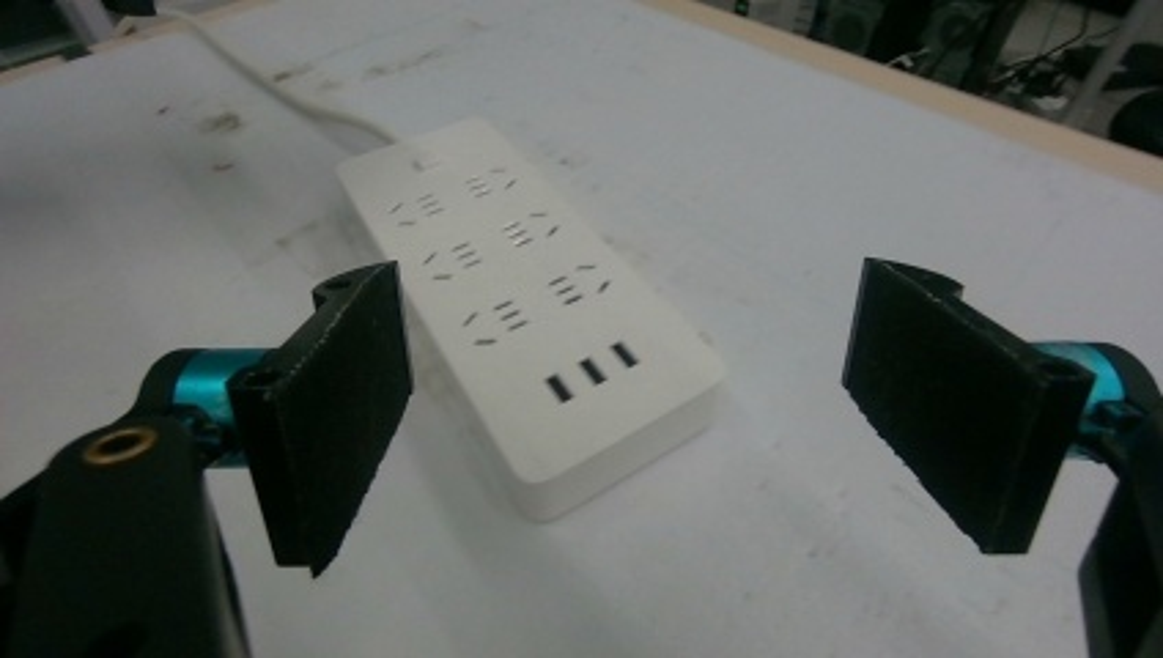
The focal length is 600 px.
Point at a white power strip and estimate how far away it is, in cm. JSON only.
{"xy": [588, 371], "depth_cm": 21.7}
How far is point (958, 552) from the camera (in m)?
0.201
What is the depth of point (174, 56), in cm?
46.2
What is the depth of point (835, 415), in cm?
23.7
